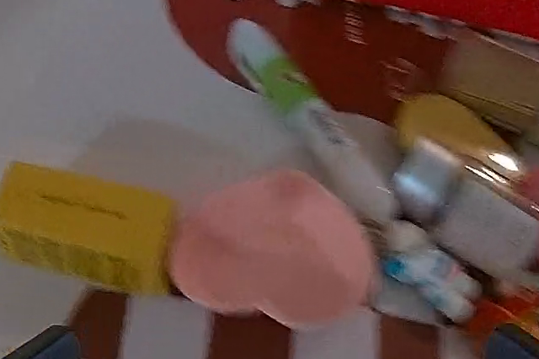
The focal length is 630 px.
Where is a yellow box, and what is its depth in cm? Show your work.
Position in the image: (80, 227)
Opposite edges: (73, 277), (97, 177)
Size in the image = sqrt((97 - 73)^2 + (277 - 177)^2) = 103 px
Real size: about 4.0 cm
Distance from the camera = focal length * real size / size in the image = 630 * 4.0 / 103 = 24.5 cm
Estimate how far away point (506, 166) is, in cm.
29.8
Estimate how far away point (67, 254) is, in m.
0.23
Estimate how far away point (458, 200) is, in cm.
25.4
